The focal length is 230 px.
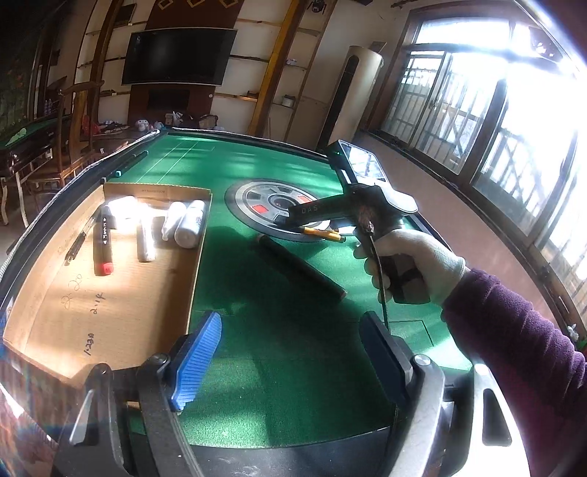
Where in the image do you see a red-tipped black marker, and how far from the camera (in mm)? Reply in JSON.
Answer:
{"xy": [101, 242], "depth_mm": 209}

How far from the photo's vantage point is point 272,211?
404 mm

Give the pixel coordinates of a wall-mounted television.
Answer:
(176, 57)

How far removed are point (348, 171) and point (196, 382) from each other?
24.4 centimetres

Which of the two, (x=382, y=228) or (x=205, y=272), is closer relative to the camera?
(x=382, y=228)

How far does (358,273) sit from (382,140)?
76.12 inches

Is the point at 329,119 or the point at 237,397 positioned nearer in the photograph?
the point at 237,397

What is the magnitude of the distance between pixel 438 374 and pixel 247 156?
0.66 meters

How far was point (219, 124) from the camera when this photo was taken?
2174 millimetres

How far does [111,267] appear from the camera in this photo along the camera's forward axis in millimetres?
194

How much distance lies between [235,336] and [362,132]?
7.937 feet

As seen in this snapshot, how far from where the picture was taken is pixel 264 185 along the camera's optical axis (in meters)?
0.48

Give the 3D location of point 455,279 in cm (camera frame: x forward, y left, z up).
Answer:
(18.5, -17.0, -2.6)

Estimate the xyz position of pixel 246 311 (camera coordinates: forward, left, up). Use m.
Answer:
(0.235, 0.047, -0.062)

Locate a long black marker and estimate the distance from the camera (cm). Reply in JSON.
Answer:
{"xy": [301, 268], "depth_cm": 30.2}

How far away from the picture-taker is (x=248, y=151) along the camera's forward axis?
0.66 m

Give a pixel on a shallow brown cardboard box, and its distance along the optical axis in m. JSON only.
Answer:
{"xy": [110, 312], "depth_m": 0.168}

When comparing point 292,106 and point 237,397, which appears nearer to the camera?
point 237,397

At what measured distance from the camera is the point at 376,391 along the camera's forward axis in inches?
7.74

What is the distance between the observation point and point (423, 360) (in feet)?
0.23

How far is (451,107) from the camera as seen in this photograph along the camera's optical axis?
43.02 inches
